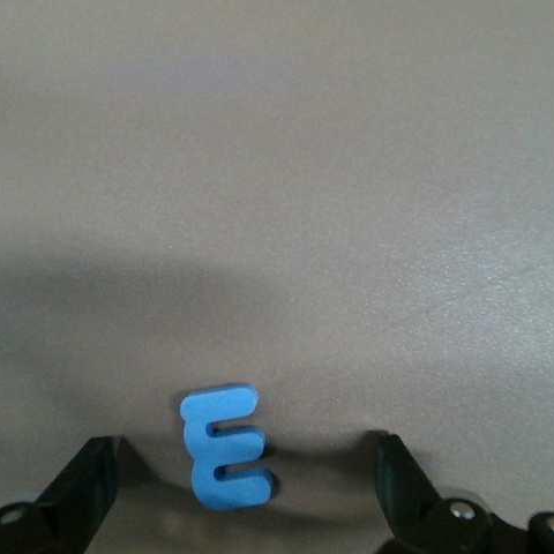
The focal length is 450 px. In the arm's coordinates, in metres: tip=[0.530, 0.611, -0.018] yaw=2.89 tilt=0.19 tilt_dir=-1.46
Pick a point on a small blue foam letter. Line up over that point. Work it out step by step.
Small blue foam letter: pixel (221, 489)
Where the gripper would land: (247, 441)
Gap right in the picture ≈ -0.005 m
Gap up in the picture ≈ -0.009 m
Picture right, in the arm's axes = (cos(yaw), sin(yaw)) = (cos(2.89), sin(2.89)) = (-0.969, 0.249)
Picture up, in the arm's axes = (-sin(yaw), cos(yaw)) = (-0.249, -0.969)
Move = gap right · picture right + gap up · picture up = -0.005 · (-0.969, 0.249) + (-0.009) · (-0.249, -0.969) = (0.007, 0.007) m
New position = tip + move = (0.530, 0.611) + (0.007, 0.007) = (0.537, 0.618) m
Length of the move = √(0.007² + 0.007²) = 0.010 m
Lined up before moving (within 0.02 m)? 0.010 < 0.02, so yes
